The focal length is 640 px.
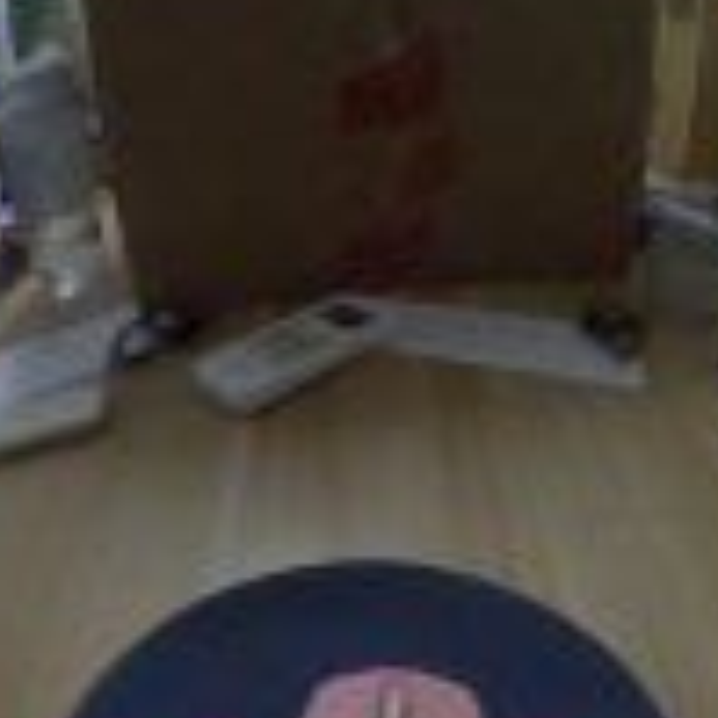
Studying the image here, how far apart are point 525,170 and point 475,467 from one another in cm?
25.3

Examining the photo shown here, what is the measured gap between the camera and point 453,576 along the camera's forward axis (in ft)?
0.814

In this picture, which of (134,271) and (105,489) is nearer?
(105,489)

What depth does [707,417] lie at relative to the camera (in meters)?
0.344

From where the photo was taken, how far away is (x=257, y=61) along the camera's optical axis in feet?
1.277

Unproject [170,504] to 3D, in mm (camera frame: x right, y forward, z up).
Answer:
(-95, 303, -70)

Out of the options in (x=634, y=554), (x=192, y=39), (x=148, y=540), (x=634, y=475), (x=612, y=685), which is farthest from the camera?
(x=192, y=39)

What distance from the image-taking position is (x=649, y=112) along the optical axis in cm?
44.3

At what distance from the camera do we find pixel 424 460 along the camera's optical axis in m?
0.321

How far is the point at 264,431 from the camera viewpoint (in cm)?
35.0

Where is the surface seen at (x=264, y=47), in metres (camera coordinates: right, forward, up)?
(-0.061, 0.384, 0.212)

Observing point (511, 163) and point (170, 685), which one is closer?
point (170, 685)

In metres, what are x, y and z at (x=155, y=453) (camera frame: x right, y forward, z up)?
(-0.113, 0.338, -0.049)

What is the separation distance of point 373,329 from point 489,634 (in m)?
0.228

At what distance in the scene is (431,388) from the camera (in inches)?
14.94

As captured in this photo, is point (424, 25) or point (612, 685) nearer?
point (612, 685)

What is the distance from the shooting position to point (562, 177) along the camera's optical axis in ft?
1.517

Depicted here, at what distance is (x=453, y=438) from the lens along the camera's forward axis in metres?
0.336

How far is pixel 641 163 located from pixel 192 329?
1.228ft

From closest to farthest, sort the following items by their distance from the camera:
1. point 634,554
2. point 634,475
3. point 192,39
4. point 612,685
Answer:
point 612,685 < point 634,554 < point 634,475 < point 192,39

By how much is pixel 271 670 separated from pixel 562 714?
0.109 meters

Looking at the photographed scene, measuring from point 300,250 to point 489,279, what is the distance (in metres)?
0.151

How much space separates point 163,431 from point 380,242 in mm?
215
